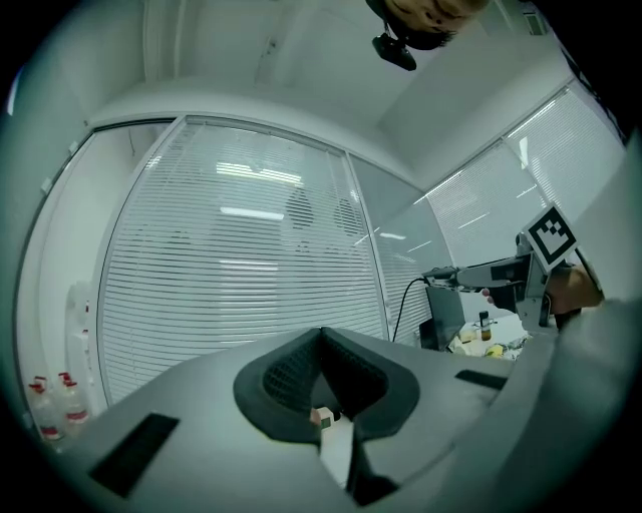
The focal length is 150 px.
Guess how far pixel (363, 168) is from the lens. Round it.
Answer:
121 cm.
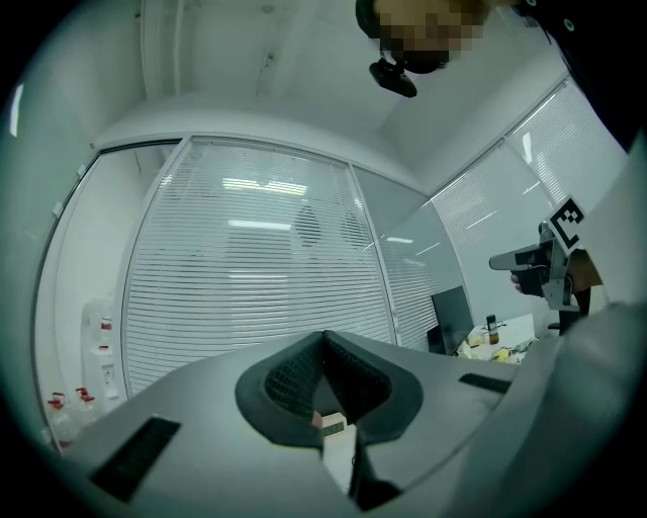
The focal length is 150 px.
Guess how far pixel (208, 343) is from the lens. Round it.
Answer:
45 cm.
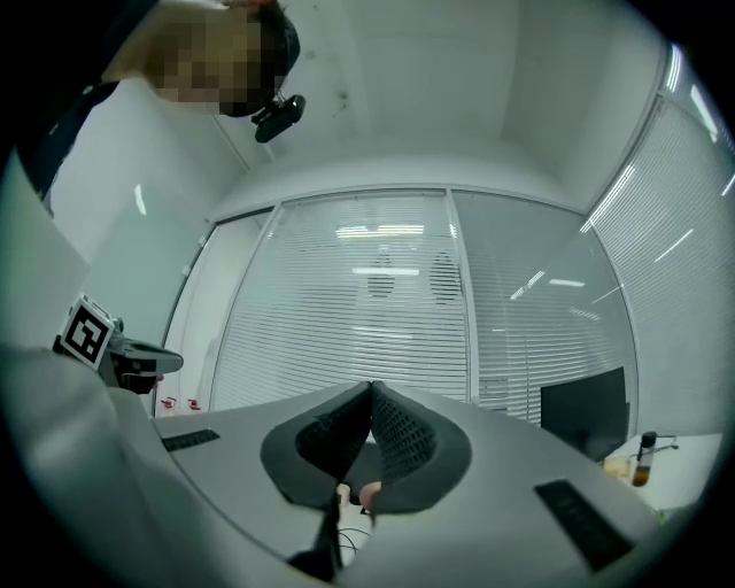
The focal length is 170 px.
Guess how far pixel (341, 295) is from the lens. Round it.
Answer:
84 cm.
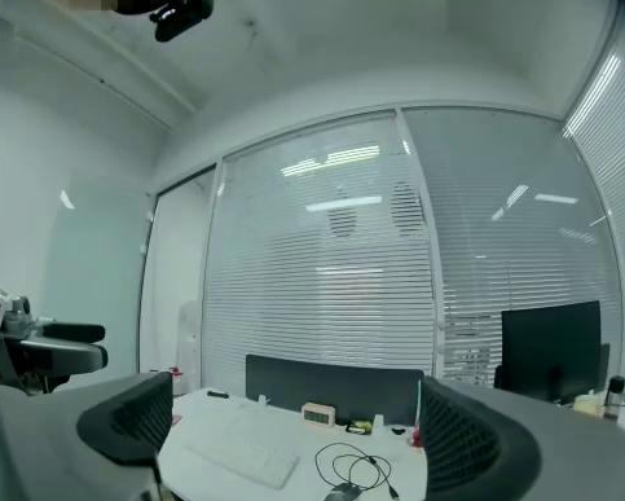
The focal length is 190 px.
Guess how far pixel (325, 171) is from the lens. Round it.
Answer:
114 cm.
